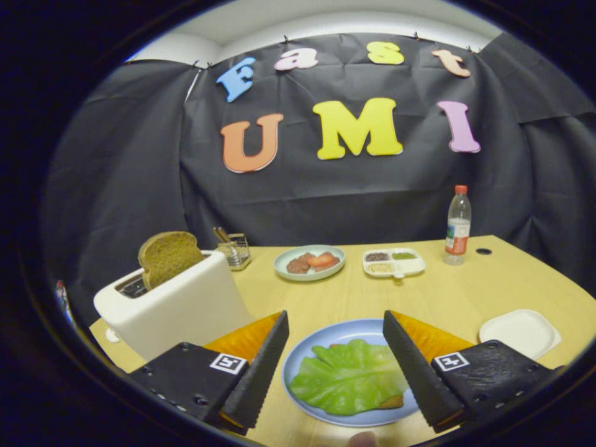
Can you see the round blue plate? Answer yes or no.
Yes
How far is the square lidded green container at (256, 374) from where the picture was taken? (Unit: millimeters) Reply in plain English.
I can't tell, because I don't see any square lidded green container.
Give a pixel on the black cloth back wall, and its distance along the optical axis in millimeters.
(335, 198), 802 mm
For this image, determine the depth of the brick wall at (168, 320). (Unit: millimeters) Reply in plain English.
The camera can't see the brick wall from here.
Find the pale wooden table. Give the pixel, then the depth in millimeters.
(472, 292), 270 mm
